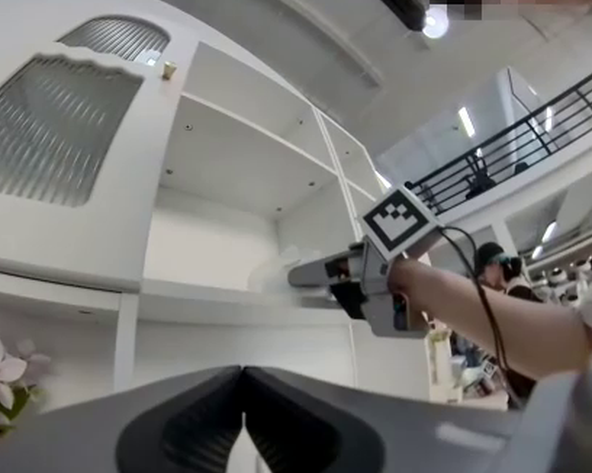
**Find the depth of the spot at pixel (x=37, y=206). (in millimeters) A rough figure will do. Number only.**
98

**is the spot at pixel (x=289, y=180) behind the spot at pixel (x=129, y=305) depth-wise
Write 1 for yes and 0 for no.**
1

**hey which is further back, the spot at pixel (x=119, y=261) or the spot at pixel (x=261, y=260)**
spot at pixel (x=261, y=260)

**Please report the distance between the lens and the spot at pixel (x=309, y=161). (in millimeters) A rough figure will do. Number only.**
492

